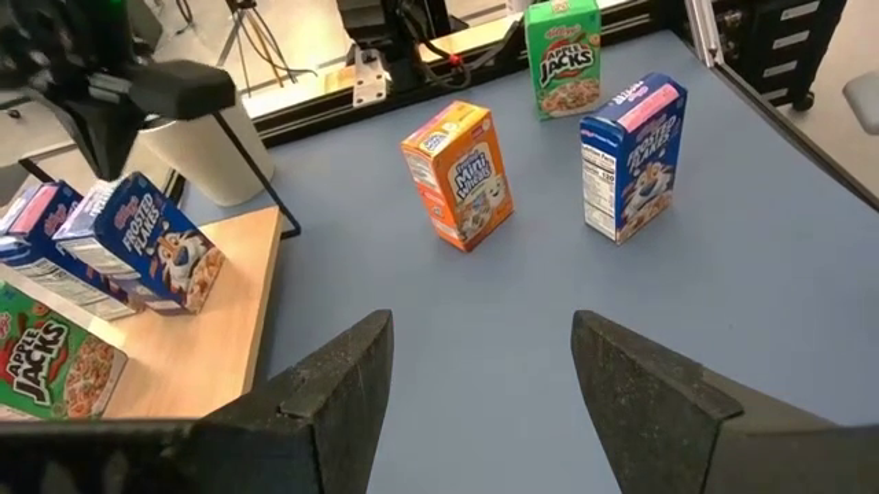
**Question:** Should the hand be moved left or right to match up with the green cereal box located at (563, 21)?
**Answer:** right

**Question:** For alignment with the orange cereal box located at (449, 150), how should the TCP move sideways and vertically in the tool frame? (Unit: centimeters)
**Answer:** left 0.6, up 0.9

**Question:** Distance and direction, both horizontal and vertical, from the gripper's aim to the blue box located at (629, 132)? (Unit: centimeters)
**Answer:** right 12.2, up 2.7

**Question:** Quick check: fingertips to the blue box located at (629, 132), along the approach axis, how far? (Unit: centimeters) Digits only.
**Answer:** 22.9

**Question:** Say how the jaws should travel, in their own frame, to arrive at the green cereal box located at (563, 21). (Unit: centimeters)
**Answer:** right 11.0, up 12.1, forward 40.2

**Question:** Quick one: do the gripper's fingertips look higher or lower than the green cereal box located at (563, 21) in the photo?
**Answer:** Lower

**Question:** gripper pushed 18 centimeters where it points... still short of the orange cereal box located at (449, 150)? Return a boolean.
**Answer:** True

